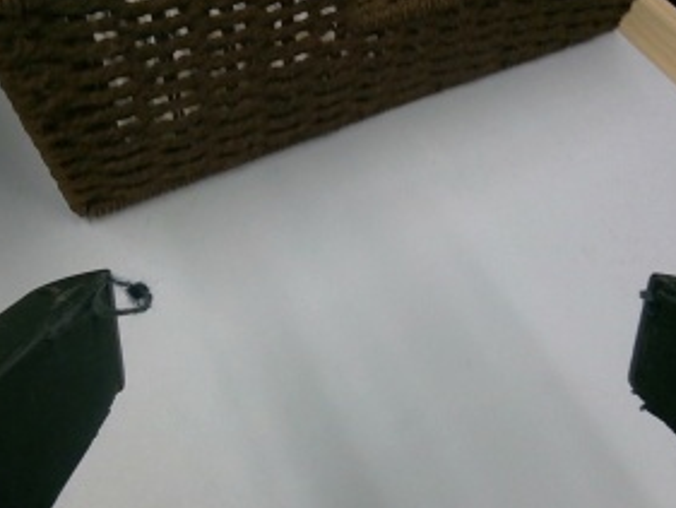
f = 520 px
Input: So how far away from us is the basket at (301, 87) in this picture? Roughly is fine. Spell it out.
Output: Twenty-six centimetres
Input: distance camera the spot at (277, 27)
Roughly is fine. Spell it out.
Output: Twenty-two centimetres
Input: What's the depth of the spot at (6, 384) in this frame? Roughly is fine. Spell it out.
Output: Five centimetres
